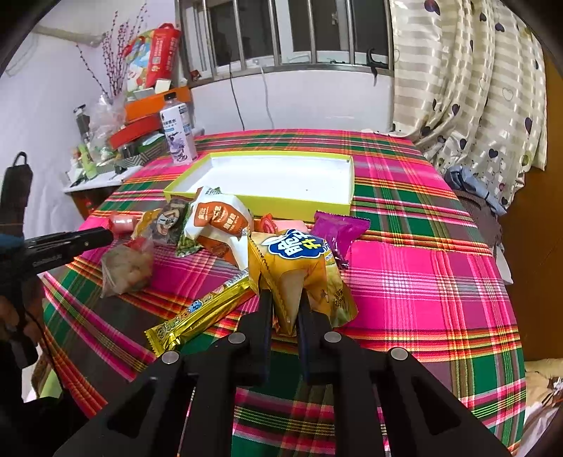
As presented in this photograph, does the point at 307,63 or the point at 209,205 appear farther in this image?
the point at 307,63

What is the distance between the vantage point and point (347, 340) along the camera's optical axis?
3.04 inches

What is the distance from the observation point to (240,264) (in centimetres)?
21.1

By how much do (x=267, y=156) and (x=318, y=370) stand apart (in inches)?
14.51

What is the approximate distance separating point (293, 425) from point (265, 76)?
93.3cm

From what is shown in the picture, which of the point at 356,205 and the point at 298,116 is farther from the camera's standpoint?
the point at 298,116

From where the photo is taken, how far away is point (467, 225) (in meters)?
0.236

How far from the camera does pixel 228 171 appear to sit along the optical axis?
39.7 cm

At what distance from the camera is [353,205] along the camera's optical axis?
28.8 centimetres

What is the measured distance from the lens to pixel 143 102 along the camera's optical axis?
1.996 ft

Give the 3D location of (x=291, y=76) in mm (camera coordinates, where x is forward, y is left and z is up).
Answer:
(640, -40, 604)

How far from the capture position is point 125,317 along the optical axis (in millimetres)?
180

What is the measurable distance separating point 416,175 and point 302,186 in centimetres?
24.0

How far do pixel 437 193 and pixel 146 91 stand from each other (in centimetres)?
96.7

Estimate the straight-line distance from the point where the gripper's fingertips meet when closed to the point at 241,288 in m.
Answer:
0.062

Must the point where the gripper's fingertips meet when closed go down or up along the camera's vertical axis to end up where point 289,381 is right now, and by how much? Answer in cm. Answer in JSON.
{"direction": "down", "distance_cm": 7.0}

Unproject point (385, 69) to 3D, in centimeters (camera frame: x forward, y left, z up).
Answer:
(52.6, -37.4, 60.7)

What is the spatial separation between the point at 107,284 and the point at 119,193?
1.156 feet

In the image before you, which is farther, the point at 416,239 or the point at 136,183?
the point at 136,183

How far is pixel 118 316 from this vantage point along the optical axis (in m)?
0.182

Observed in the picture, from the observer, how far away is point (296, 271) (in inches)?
4.57

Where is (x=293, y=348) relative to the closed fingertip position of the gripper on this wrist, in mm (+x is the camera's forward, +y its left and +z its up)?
(27, -9, -51)

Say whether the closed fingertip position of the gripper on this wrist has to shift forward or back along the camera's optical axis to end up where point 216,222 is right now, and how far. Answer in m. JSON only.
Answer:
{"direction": "forward", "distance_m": 0.062}

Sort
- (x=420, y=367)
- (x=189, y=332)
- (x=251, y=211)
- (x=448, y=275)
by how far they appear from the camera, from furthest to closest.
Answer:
(x=251, y=211) > (x=448, y=275) > (x=189, y=332) > (x=420, y=367)

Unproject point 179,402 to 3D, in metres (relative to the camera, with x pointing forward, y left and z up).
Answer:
(0.051, 0.034, -0.054)

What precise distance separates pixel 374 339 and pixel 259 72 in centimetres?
89.6

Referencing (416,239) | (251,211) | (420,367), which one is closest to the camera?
(420,367)
